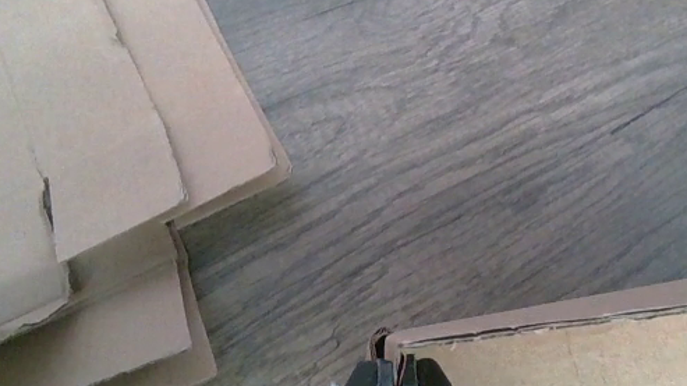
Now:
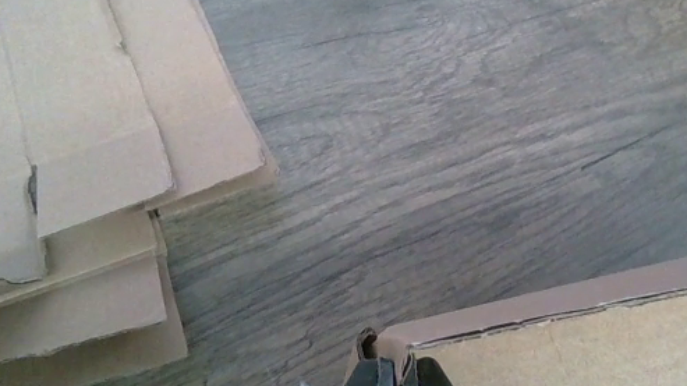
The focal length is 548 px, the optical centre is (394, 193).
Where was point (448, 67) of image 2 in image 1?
[463, 27]
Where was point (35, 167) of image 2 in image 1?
[47, 180]
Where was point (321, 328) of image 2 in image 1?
[347, 326]
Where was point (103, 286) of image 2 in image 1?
[128, 305]
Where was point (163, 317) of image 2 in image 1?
[188, 343]
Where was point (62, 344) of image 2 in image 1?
[93, 381]
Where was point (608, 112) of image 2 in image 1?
[640, 65]
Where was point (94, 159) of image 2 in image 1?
[103, 168]
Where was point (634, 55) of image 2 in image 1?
out of view
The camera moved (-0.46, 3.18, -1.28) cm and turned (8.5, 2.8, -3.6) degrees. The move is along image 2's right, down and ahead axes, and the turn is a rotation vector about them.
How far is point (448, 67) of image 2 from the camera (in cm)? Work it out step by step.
Match in image 1: (463, 27)
Lens distortion: small
Corrected for the turn = (463, 27) rotated by (-8.5, -2.8, 3.6) degrees = (442, 117)
Shift in y = 117 - 67 = 50 px
Pixels from centre = 117 - 193 = -76 px
Depth = (focal length * move down - pixels from centre * move ahead) / shift = (548 * 3.18 - (-76) * (-1.28)) / 50 = (1742.64 - 97.28) / 50 = 1645.36 / 50 = 32.9 cm
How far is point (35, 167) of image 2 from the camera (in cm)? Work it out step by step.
Match in image 1: (47, 180)
Lens distortion: small
Corrected for the turn = (47, 180) rotated by (-8.5, -2.8, 3.6) degrees = (5, 239)
Shift in y = 239 - 167 = 72 px
Pixels from centre = 239 - 193 = 46 px
Depth = (focal length * move down - pixels from centre * move ahead) / shift = (548 * 3.18 - 46 * (-1.28)) / 72 = (1742.64 - (-58.88)) / 72 = 1801.52 / 72 = 25.0 cm
